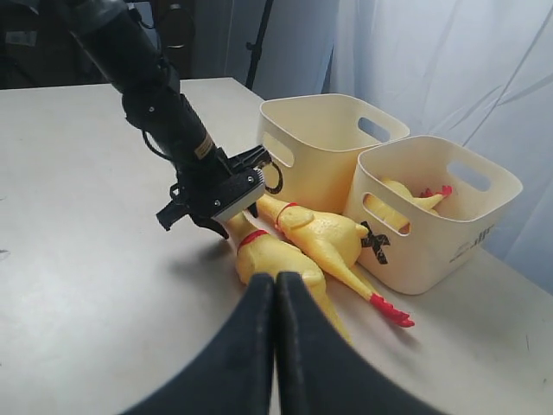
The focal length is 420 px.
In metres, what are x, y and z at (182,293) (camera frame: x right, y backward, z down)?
(-0.112, -0.516, 0.126)

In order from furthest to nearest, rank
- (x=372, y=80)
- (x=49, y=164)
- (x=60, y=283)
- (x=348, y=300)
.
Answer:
(x=372, y=80) → (x=49, y=164) → (x=348, y=300) → (x=60, y=283)

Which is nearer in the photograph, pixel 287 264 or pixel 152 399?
pixel 152 399

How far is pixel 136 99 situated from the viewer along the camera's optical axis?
41.9cm

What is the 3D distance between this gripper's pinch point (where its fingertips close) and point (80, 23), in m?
0.35

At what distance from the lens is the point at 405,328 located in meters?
0.54

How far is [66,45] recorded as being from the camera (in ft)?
5.97

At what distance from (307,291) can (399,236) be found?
0.47 metres

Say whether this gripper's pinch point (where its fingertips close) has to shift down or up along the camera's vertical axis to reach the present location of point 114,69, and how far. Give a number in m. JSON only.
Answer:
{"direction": "up", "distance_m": 0.144}

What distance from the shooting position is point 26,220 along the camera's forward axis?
0.57 meters

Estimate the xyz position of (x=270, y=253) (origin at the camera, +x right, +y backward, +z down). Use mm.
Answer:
(-6, -514, 78)

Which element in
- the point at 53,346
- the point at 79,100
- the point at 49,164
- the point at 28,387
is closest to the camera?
the point at 28,387

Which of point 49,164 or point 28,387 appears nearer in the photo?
point 28,387

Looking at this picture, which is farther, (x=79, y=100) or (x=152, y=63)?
(x=79, y=100)

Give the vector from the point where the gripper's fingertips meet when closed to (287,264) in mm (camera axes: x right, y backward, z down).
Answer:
(13, -373, 53)

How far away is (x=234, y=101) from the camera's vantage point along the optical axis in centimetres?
104.4

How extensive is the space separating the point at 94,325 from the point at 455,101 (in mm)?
754

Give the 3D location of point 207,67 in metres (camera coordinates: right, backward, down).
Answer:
(-0.312, -1.980, -0.562)

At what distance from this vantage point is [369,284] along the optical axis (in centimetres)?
57.0

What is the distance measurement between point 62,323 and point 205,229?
224 millimetres

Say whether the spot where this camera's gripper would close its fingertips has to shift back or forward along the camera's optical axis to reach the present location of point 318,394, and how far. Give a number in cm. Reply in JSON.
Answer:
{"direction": "back", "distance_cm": 5.7}

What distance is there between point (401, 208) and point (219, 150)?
235mm

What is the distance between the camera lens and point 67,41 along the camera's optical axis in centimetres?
181.8

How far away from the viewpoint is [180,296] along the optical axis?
1.684ft

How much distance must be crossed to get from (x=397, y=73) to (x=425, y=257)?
1.817 ft

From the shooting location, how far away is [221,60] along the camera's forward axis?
1871 mm

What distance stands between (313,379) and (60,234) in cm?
57.0
